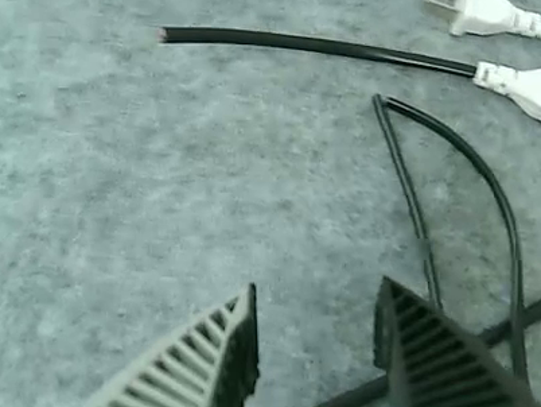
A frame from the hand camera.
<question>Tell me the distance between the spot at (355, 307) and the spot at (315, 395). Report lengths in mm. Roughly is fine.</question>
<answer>About 30 millimetres apart.</answer>
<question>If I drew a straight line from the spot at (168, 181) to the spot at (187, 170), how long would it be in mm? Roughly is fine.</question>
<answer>7 millimetres</answer>
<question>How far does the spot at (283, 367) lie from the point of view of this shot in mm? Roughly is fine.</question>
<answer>Roughly 190 millimetres from the viewpoint.</answer>
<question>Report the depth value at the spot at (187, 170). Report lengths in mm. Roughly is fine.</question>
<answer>Roughly 215 millimetres from the viewpoint.</answer>
